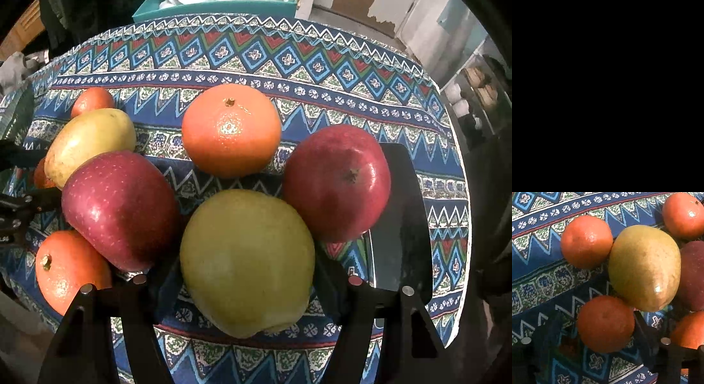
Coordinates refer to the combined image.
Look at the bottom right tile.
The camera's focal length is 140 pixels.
In this image, the depth of the yellow mango near (645, 268) is roughly 8.7 cm.
Between the spot at pixel (572, 203) and the patterned blue cloth near (522, 249), the one that comes first in depth is the patterned blue cloth near (522, 249).
Along the optical axis, the spot at pixel (549, 226) is offset behind the spot at pixel (623, 249) by 3.9 cm.
